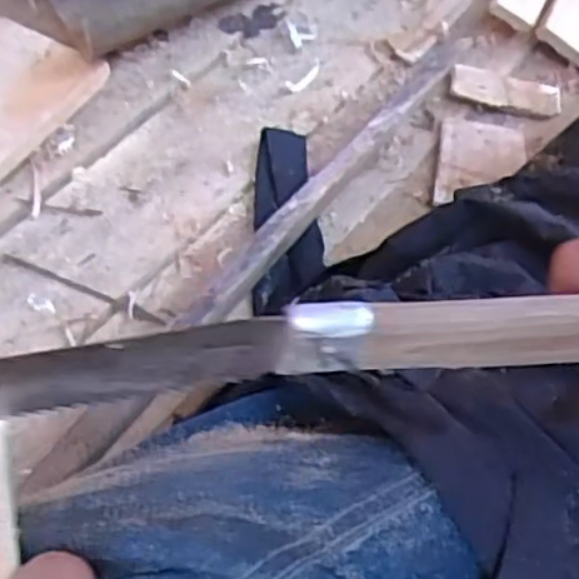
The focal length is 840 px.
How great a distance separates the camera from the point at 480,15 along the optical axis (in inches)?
25.10

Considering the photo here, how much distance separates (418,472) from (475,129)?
35.7 centimetres

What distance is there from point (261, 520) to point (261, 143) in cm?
35.4

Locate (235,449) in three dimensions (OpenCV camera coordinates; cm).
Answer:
(-1.8, 5.4, 28.5)

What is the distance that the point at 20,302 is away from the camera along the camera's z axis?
0.513 m

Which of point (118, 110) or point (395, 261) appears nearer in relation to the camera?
point (395, 261)

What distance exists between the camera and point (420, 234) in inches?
15.93

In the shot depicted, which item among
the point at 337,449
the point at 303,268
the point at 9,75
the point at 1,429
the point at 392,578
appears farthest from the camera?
the point at 9,75

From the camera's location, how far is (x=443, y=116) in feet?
1.929

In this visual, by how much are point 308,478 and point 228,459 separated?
0.028 m

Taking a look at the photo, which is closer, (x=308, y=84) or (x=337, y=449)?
(x=337, y=449)

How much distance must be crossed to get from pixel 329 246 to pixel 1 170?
0.212 meters

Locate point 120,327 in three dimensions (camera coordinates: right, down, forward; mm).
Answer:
(-101, 23, 509)

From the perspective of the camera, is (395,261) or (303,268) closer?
(395,261)

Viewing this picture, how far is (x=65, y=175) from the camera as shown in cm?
56.3

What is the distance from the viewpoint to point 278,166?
55.0 cm

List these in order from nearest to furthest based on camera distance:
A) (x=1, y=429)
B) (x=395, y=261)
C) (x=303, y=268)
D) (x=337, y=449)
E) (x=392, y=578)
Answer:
(x=1, y=429) → (x=392, y=578) → (x=337, y=449) → (x=395, y=261) → (x=303, y=268)

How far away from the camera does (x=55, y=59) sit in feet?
1.931

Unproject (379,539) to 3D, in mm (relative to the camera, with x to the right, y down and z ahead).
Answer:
(28, 78, 259)

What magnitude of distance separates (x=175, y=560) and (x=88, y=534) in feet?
0.089

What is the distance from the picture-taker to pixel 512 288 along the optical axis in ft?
1.137

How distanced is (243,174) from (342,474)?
326 millimetres

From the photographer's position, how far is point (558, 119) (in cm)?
59.0
